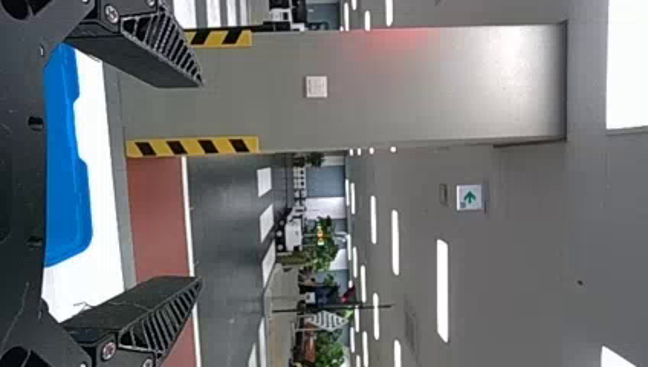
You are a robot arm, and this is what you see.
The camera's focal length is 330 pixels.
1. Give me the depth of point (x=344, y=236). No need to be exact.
425 inches
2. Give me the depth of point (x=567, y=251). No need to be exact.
81 inches
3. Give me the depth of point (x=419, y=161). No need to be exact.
193 inches
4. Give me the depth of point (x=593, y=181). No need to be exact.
72 inches
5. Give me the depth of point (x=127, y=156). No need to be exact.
79 inches
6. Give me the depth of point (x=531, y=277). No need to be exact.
95 inches
